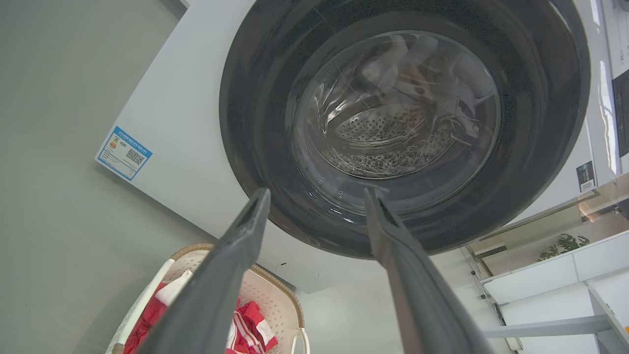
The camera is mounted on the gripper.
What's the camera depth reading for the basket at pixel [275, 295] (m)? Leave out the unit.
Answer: 0.484
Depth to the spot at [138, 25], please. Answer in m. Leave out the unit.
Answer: 0.723
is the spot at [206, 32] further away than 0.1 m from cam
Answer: yes
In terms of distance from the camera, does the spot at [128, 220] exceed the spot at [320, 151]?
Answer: yes
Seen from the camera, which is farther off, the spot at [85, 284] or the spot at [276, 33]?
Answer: spot at [85, 284]
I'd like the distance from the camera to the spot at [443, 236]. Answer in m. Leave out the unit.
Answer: 0.444
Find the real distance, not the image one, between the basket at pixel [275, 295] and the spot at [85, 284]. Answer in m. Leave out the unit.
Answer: 0.324
